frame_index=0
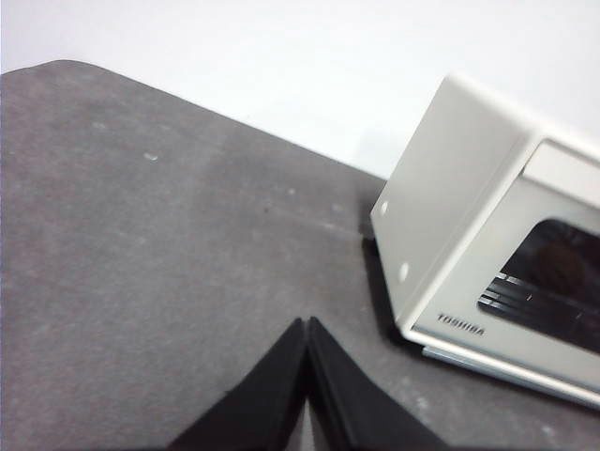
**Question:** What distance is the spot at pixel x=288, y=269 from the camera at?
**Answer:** Close to 40.5 centimetres.

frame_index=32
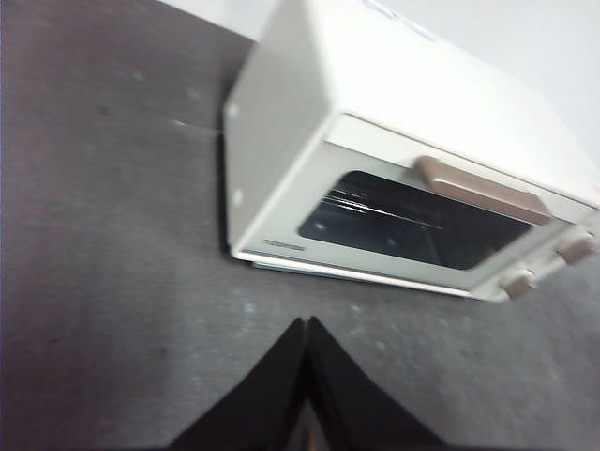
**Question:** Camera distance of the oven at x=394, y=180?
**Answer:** Around 32.4 centimetres.

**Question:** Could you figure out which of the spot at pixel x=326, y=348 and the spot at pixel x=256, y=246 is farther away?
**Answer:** The spot at pixel x=256, y=246 is farther.

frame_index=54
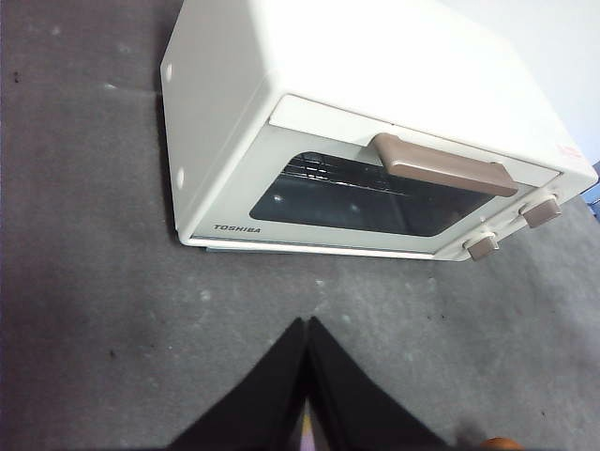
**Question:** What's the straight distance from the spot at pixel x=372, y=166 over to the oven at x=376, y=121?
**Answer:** They're about 6.7 centimetres apart.

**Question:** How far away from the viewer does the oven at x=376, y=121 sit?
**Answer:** 26.4 centimetres from the camera.

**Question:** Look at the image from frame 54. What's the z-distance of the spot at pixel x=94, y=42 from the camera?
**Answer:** About 45.6 centimetres.

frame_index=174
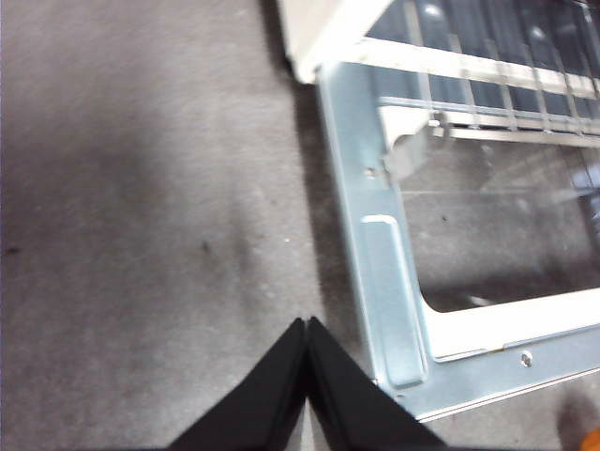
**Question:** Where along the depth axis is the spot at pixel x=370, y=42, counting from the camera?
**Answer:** Looks like 19.9 centimetres.

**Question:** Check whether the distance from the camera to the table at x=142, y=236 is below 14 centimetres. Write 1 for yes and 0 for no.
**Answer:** 0

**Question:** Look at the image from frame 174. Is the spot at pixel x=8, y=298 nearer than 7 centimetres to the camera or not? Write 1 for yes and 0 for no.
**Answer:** 0

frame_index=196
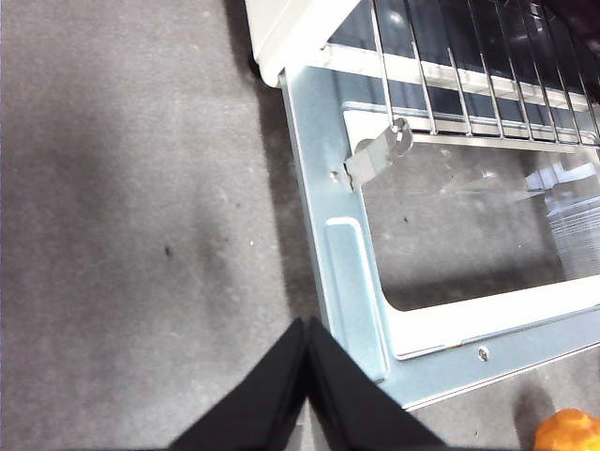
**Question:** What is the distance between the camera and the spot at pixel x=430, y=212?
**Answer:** Maybe 28.2 centimetres.

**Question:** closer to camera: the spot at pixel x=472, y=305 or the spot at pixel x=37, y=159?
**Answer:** the spot at pixel x=37, y=159

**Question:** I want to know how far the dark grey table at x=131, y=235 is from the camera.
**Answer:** The dark grey table at x=131, y=235 sits about 19.1 centimetres away.

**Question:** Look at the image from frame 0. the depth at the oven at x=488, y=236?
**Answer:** 29.6 centimetres, roughly.

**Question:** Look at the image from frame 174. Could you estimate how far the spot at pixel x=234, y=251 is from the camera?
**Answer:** Roughly 20.4 centimetres from the viewpoint.

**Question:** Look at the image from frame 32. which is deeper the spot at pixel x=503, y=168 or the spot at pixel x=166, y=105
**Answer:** I'd go with the spot at pixel x=166, y=105.

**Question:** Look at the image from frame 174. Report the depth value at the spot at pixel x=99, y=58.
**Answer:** Approximately 20.4 centimetres.

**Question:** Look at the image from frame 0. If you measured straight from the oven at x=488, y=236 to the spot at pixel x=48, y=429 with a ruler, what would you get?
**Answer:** I'd say 28.1 centimetres.

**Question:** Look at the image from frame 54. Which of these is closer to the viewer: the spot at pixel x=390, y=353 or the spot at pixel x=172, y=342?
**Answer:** The spot at pixel x=172, y=342, by the look of it.

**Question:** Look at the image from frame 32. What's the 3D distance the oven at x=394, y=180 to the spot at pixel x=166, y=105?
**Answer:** Just about 30.8 centimetres.

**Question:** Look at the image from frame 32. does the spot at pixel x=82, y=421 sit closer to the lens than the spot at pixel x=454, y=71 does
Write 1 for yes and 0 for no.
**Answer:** 1

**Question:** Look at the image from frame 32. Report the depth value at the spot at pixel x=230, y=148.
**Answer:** Close to 44.2 centimetres.

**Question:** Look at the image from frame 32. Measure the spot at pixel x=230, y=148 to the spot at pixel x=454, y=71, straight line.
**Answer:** Just about 23.3 centimetres.

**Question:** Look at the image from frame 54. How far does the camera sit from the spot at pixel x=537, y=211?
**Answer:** 42.4 centimetres.

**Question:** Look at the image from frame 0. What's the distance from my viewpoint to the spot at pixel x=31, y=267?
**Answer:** Maybe 28.8 centimetres.

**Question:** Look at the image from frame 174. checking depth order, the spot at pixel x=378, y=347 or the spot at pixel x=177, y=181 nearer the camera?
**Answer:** The spot at pixel x=378, y=347, I think.

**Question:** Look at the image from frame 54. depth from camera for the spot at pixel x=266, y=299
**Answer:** Around 39.2 centimetres.

